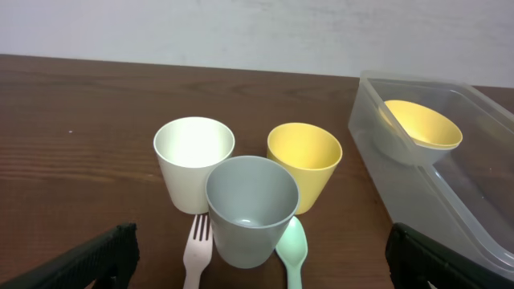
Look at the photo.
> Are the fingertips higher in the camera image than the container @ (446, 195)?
no
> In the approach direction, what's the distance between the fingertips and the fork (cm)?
~11 centimeters
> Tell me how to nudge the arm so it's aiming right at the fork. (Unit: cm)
left by 6 centimeters and down by 13 centimeters
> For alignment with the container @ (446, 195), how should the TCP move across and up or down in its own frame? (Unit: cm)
right by 16 centimeters and down by 6 centimeters
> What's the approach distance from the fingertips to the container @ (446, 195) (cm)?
~10 centimeters
